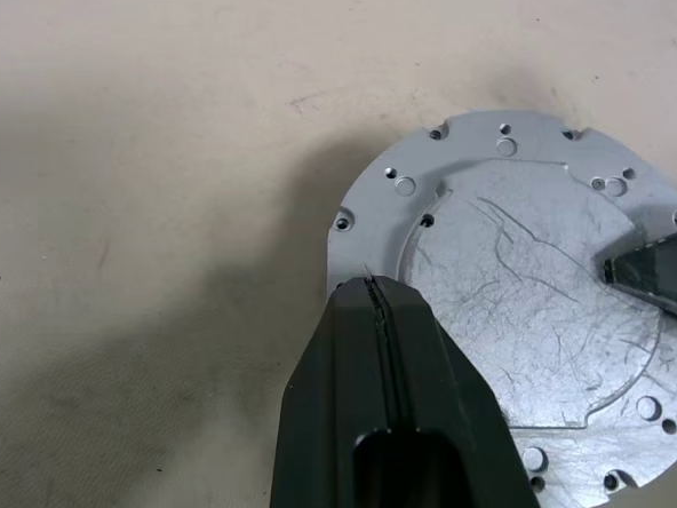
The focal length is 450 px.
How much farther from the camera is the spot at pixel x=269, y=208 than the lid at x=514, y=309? 36mm
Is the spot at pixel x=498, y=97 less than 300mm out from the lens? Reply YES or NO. YES
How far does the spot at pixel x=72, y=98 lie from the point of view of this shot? 126mm
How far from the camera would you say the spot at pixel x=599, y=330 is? 99mm
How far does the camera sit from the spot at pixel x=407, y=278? 101mm
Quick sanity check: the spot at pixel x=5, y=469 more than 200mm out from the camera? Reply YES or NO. NO
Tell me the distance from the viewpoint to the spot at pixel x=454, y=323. 98mm
